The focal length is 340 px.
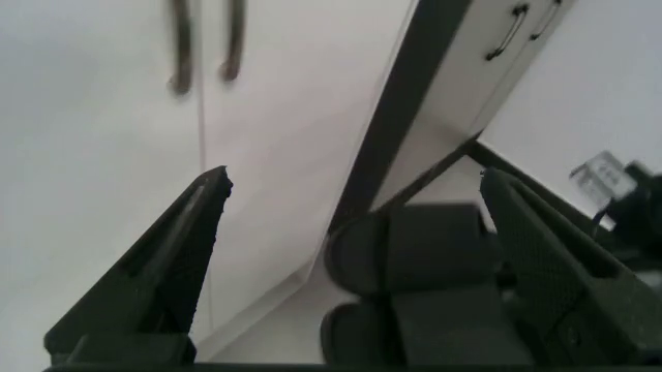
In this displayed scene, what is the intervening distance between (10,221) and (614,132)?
4.517ft

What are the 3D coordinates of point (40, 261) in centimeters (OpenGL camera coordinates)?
(-21.1, -5.2, -24.4)

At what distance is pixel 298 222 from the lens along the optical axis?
0.554 metres

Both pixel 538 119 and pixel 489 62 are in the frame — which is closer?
pixel 489 62

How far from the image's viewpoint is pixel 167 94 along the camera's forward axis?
26.1 cm

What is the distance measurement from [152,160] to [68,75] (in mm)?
88

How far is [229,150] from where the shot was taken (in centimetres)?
34.3

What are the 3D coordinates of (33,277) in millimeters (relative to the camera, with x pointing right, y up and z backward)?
(-218, -63, -245)

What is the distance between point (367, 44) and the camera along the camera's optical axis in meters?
0.418

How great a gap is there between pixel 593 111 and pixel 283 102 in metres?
1.113

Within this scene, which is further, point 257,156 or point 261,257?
point 261,257

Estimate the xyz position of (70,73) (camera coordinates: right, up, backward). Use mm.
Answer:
(-159, 72, -204)

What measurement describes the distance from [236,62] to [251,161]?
11.5cm

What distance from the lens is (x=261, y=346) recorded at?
0.777 meters

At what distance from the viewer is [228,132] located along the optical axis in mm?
330

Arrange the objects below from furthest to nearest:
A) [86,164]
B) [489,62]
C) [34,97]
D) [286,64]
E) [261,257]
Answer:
[489,62] → [261,257] → [286,64] → [86,164] → [34,97]

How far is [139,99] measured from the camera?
0.802ft

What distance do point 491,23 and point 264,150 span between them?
55.1 cm

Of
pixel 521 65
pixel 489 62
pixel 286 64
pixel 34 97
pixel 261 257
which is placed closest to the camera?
pixel 34 97

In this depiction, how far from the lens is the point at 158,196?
0.985 ft

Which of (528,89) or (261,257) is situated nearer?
(261,257)

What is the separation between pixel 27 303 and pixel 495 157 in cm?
140.7

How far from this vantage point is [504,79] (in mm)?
1006
